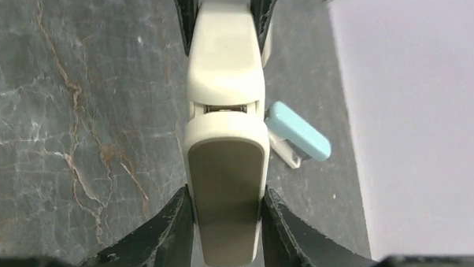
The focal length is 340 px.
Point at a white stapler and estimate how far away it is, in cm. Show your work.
Pixel: (225, 149)
Edge pixels: (185, 134), (268, 135)
Size in pixels = √((268 − 185)² + (135 − 134)²) = 83 px
Real size ≈ 2.6 cm
Depth = focal length × real size ÷ size in pixels = 340 × 2.6 ÷ 83 = 10.7 cm
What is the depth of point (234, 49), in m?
0.13
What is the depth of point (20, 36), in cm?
20.0
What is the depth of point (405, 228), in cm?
64.5
